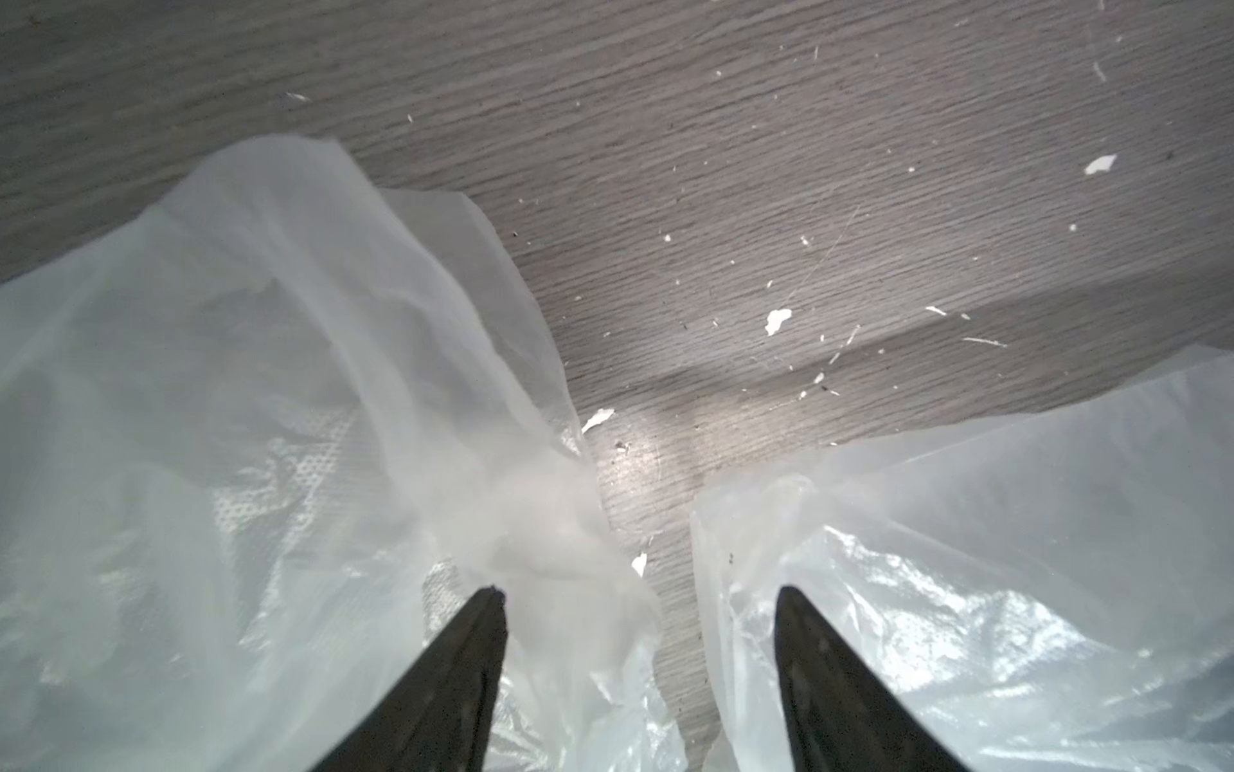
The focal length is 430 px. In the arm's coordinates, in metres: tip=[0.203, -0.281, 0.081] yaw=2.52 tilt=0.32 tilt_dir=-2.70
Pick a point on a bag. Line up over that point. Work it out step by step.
Bag: at (293, 454)
Going straight down, the gripper lands at: (599, 481)
Error right in the image ≈ -0.104 m
Error up in the image ≈ 0.014 m
Image right, in the arm's axes = (cos(yaw), sin(yaw)) = (cos(2.52), sin(2.52)) = (-0.813, 0.582)
Image up, in the arm's axes = (-sin(yaw), cos(yaw)) = (-0.582, -0.813)
Move = error right × image right + error up × image up = -0.104 × (-0.813, 0.582) + 0.014 × (-0.582, -0.813) = (0.076, -0.072) m
Target = tip + move = (0.203, -0.281) + (0.076, -0.072) = (0.279, -0.353) m
Length of the move = √(0.076² + (-0.072)²) = 0.105 m
Lined up before the move (within 0.02 m)? 0.105 ≥ 0.02, so no
